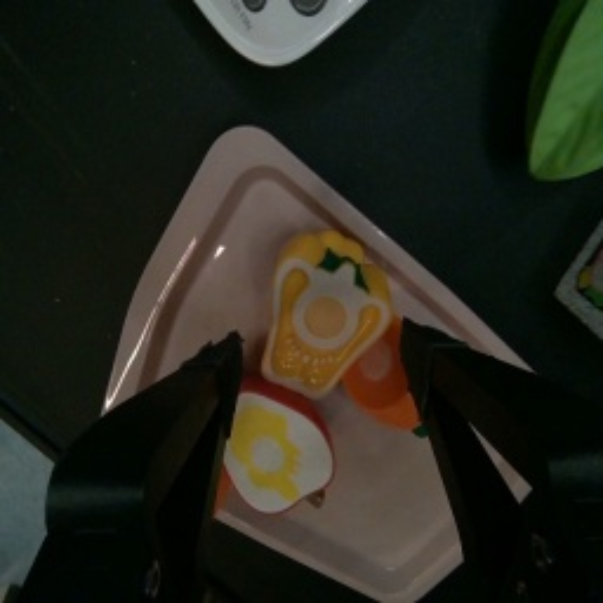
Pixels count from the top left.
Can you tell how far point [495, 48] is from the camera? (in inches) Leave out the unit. 6.8
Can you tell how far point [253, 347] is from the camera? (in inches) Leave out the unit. 8.8
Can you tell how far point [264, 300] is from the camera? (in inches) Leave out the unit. 8.5
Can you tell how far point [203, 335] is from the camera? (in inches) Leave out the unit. 8.9
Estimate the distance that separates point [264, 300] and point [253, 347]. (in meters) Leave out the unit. 0.024
